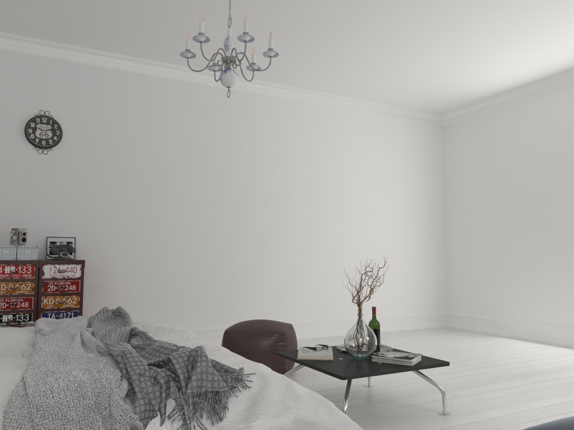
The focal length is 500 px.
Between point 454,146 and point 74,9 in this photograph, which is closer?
point 74,9

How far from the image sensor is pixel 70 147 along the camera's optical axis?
486 centimetres

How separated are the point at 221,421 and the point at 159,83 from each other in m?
4.35

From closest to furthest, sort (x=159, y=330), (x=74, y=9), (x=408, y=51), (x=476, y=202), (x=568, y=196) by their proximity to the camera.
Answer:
(x=159, y=330), (x=74, y=9), (x=408, y=51), (x=568, y=196), (x=476, y=202)

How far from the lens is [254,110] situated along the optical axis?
5.84m

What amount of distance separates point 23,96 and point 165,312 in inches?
99.0

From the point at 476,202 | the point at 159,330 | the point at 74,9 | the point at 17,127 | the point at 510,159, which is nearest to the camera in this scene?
the point at 159,330

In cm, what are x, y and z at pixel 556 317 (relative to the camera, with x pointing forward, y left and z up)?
(558, -303, -115)

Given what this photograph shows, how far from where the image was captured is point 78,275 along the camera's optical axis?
14.9ft

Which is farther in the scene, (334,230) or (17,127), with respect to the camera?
(334,230)

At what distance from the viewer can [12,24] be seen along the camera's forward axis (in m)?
4.42

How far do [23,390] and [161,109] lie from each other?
4.17 metres

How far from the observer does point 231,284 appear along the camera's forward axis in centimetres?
555

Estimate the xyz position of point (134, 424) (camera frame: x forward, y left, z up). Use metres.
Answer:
(1.53, 0.47, -0.65)

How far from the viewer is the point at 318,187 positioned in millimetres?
6185

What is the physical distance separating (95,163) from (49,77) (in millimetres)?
921

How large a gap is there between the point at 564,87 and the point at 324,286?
3.58m

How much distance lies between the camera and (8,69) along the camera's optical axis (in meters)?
4.65

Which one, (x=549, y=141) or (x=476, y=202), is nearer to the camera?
(x=549, y=141)

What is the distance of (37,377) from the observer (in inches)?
65.7

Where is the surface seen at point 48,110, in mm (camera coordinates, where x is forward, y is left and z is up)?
(4792, 2299, 1008)

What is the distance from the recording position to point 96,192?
4.94m

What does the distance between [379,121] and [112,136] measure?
349 cm
